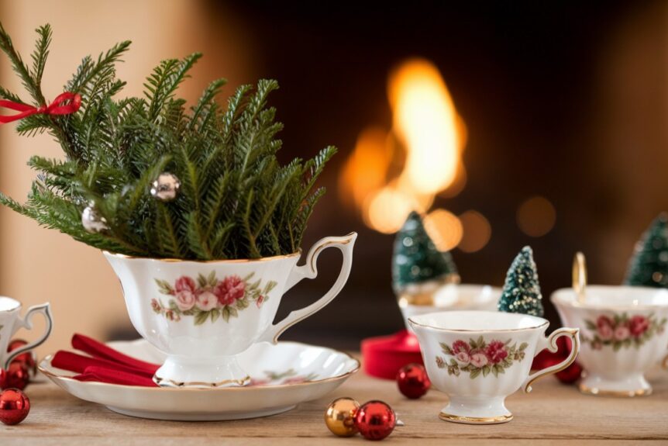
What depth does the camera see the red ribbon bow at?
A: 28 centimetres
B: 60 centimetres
B
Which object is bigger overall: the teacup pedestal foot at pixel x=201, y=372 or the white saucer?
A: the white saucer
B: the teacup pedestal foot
A
